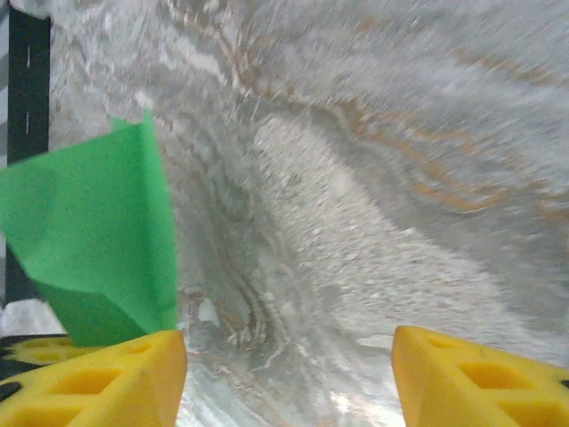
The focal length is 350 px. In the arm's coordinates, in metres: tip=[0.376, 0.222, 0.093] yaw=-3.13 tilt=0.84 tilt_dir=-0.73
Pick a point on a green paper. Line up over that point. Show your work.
Green paper: at (98, 231)
Spot straight below the gripper: (397, 305)
Error right in the picture ≈ -0.117 m
Error up in the picture ≈ 0.035 m
Picture right, in the arm's axes = (cos(yaw), sin(yaw)) = (cos(-3.13), sin(-3.13)) = (-1.000, -0.012)
Picture up, in the arm's axes = (-sin(yaw), cos(yaw)) = (0.012, -1.000)
Move = error right · picture right + error up · picture up = -0.117 · (-1.000, -0.012) + 0.035 · (0.012, -1.000) = (0.117, -0.034) m
Goal = tip + move = (0.376, 0.222) + (0.117, -0.034) = (0.493, 0.188) m
Distance to move = √(0.117² + (-0.034)²) = 0.122 m
Already lined up (within 0.02 m)? 0.122 ≥ 0.02, so no
